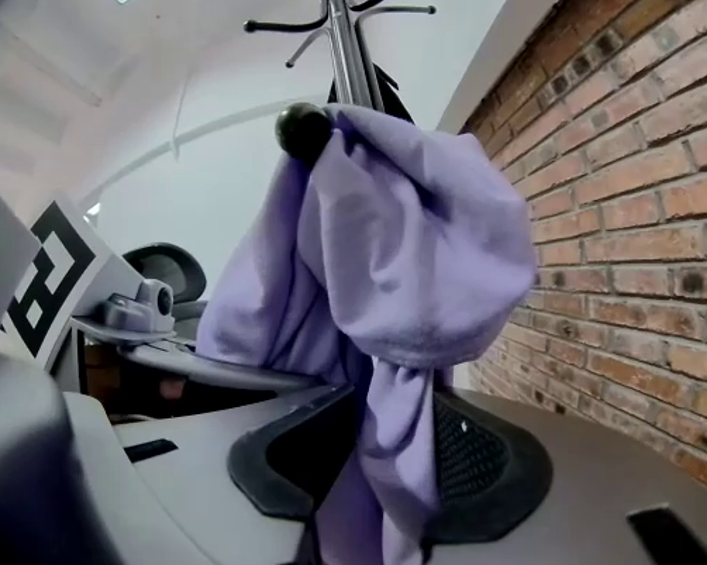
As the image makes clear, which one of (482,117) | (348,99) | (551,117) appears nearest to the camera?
(348,99)

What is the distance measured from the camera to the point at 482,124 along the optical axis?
0.501m

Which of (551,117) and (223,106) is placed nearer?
(551,117)

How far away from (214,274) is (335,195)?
1.362 metres

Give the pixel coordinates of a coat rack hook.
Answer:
[304, 131]

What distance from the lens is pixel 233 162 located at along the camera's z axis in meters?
1.131

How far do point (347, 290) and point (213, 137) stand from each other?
5.487ft

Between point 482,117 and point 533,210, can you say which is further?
point 482,117

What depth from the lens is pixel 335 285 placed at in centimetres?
8.6

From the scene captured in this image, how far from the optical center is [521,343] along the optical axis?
0.513 metres

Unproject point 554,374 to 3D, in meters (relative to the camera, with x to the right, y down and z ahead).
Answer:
(0.505, 0.240, 0.380)

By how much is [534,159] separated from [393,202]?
55.3 cm

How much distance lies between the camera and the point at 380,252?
0.084 m

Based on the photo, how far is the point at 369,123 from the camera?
8.2 centimetres

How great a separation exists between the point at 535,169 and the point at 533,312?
371mm

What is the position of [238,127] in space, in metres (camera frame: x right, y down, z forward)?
(-0.750, -0.969, 1.109)

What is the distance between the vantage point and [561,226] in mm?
328

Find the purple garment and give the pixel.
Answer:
[404,248]

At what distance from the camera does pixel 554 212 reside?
1.114ft
